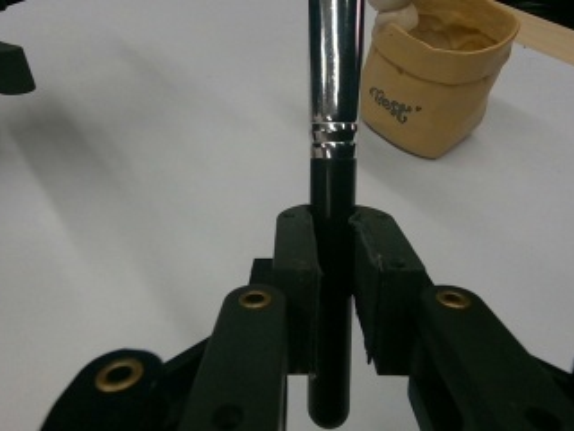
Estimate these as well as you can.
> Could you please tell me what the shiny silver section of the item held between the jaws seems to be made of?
Polished metal
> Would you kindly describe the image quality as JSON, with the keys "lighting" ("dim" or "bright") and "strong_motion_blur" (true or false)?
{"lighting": "dim", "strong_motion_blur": false}
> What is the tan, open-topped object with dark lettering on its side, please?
A small pot or container
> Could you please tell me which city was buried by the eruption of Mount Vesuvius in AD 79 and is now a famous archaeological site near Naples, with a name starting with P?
Pompeii
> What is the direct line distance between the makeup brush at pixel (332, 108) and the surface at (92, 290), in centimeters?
18.3 cm.
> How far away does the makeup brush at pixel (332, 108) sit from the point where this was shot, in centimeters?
7.9 cm.
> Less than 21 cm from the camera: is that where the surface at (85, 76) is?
Nope.
